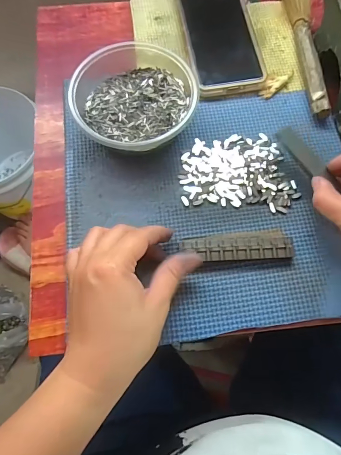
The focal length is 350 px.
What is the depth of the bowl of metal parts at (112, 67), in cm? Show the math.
Edges: (67, 96), (198, 96)
True span ≈ 12.6 cm
Span in the image = 198 - 67 = 131 px
Depth = focal length × true span / span in the image = 350 × 12.6 / 131 = 33.7 cm
